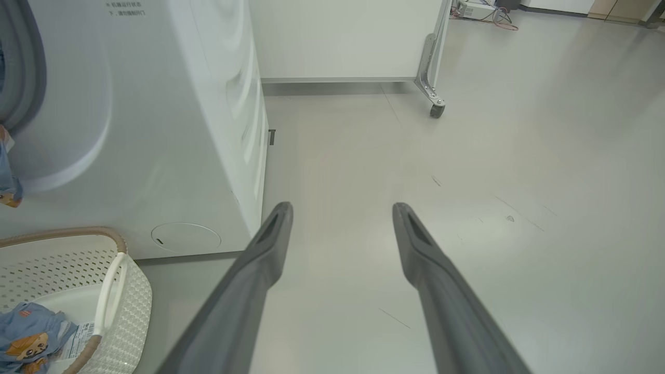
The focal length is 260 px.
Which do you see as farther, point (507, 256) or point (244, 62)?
point (507, 256)

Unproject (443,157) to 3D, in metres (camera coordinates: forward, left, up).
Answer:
(0.762, -0.336, 0.094)

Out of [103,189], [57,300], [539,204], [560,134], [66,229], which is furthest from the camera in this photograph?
[560,134]

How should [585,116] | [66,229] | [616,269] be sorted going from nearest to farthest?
[66,229], [616,269], [585,116]

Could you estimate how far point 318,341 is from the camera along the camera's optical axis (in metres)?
0.408

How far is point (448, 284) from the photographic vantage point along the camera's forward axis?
0.066 m

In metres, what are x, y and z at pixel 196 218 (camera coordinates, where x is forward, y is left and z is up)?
(0.392, 0.209, -0.046)

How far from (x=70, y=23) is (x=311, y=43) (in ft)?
2.327

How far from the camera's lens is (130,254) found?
0.445 m

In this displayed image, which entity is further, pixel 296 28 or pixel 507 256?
pixel 296 28

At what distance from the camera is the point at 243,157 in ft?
1.369

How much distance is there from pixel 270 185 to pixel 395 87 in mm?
725

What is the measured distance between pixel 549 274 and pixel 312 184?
0.552 m

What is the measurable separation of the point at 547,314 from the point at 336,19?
90.6 cm

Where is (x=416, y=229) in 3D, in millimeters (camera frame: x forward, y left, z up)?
(87, -29, -14)

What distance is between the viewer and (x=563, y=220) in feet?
2.023

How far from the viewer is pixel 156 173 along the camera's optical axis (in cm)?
31.5

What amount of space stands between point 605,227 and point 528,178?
20.8cm

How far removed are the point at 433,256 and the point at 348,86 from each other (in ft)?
3.475

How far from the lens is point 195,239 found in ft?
1.420

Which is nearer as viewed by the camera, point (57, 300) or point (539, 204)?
point (57, 300)

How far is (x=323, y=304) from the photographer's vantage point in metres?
0.450

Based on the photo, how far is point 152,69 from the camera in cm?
22.5
